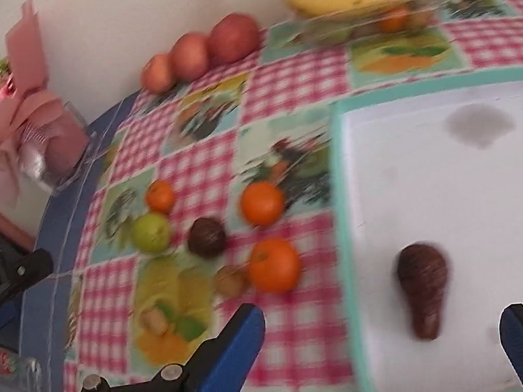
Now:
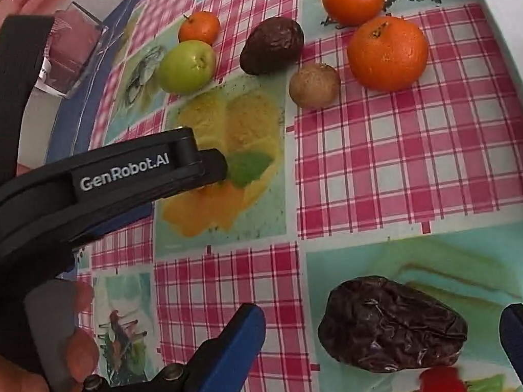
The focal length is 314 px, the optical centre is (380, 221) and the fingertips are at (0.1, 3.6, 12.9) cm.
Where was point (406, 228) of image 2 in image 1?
[282, 390]
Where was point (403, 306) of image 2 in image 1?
out of view
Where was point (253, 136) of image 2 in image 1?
[195, 304]
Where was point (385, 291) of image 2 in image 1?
out of view
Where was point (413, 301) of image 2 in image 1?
out of view
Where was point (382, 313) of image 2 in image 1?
out of view
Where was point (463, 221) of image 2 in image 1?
[319, 390]
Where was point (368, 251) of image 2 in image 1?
out of view
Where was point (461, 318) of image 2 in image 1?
out of view
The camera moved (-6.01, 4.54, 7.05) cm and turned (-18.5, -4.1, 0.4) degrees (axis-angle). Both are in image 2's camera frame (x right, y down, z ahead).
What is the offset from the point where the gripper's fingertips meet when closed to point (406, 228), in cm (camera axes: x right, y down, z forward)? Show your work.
Match in image 1: (282, 390)
Lens distortion: too large to triangulate
Depth ≈ 13.8 cm
Right of the camera = (x - centre x) × depth / focal length = (406 - 380) × 13.8 / 314 = 1.1 cm
Down from the camera = (y - centre y) × depth / focal length = (228 - 221) × 13.8 / 314 = 0.3 cm
From the fingertips = (right, down, depth) - fingertips = (1.1, 0.3, 13.8) - (0.1, 3.6, 12.9) = (1.0, -3.3, 0.9) cm
Between the fingers? no
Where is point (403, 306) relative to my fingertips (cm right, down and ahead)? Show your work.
Match in image 1: out of view, so can't triangulate
Depth ≈ 11.1 cm
Right of the camera = (x - centre x) × depth / focal length = (403 - 380) × 11.1 / 314 = 0.8 cm
Down from the camera = (y - centre y) × depth / focal length = (306 - 221) × 11.1 / 314 = 3.0 cm
From the fingertips = (right, down, depth) - fingertips = (0.8, 3.0, 11.1) - (0.1, 3.6, 12.9) = (0.7, -0.6, -1.8) cm
Between the fingers? maybe
